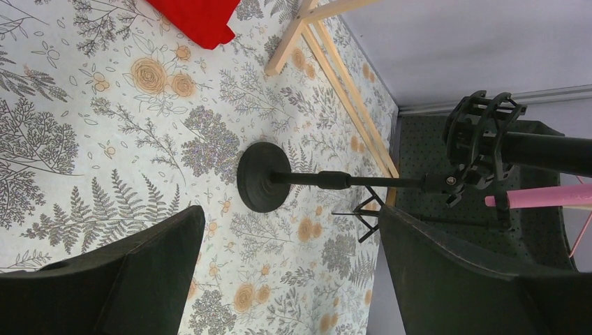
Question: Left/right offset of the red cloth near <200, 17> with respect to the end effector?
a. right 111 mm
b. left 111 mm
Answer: b

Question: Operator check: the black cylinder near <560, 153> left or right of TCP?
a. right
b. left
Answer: a

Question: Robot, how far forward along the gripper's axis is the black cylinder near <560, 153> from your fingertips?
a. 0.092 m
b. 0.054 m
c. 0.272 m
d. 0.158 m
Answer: a

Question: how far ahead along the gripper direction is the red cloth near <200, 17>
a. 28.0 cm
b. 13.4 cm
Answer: a

